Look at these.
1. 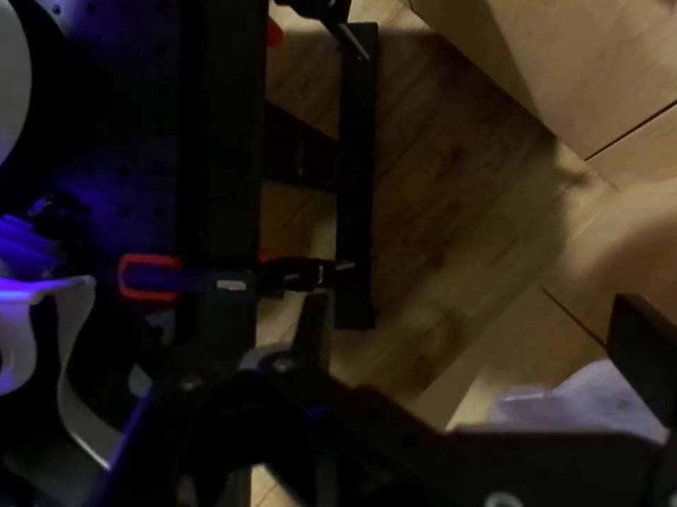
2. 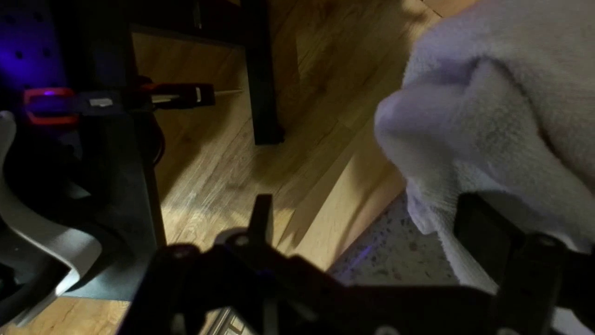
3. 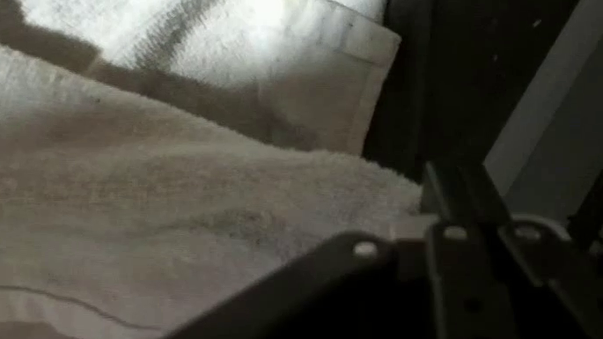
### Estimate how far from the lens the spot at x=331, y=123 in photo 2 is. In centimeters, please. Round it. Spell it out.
One hundred eight centimetres.

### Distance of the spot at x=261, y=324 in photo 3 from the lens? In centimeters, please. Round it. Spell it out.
Ten centimetres.

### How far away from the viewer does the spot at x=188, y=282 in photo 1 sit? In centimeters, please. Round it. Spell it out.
Thirty centimetres.

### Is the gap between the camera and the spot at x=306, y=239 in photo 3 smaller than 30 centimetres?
Yes.

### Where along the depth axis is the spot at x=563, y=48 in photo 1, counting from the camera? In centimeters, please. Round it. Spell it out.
Fifty-eight centimetres.

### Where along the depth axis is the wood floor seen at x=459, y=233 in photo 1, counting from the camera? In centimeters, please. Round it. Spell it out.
One hundred eleven centimetres.

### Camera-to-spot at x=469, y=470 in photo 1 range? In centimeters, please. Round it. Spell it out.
Seven centimetres.

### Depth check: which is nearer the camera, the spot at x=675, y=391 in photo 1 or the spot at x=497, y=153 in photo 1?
The spot at x=675, y=391 in photo 1.

